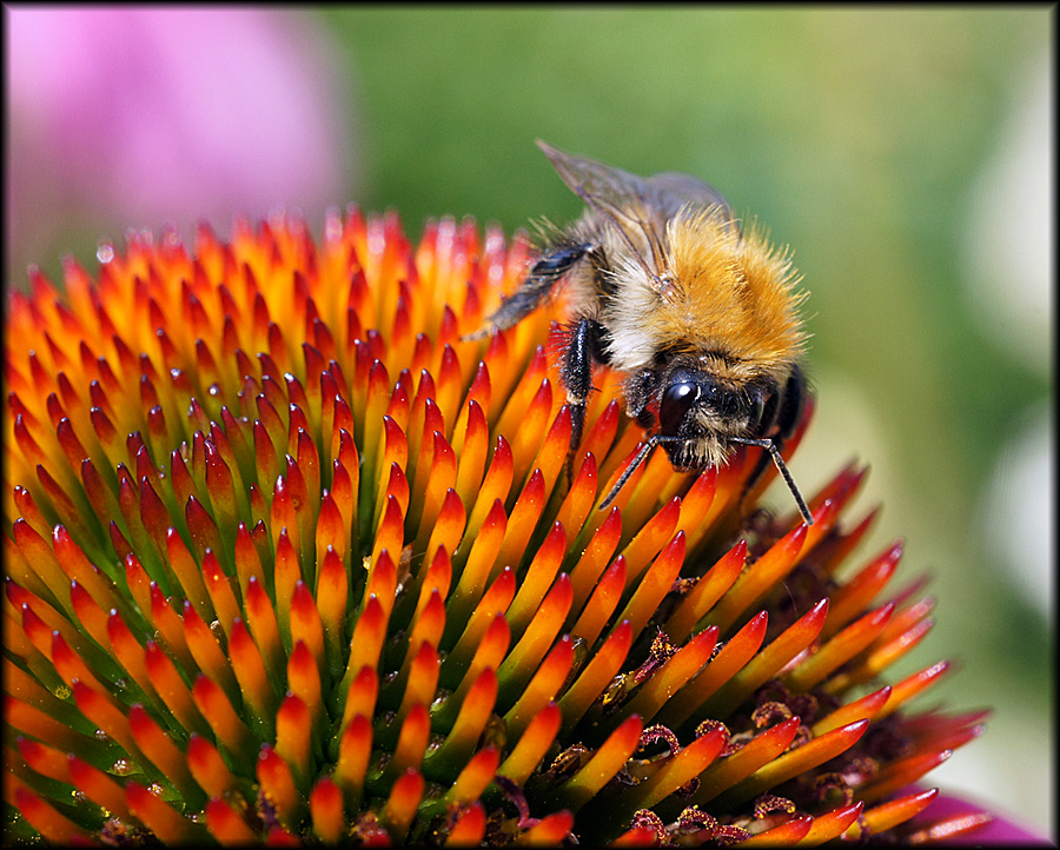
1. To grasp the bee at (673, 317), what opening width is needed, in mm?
roughly 7 millimeters
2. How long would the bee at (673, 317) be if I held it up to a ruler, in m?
roughly 0.013 meters
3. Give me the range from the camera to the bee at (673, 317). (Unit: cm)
roughly 4.3 centimeters
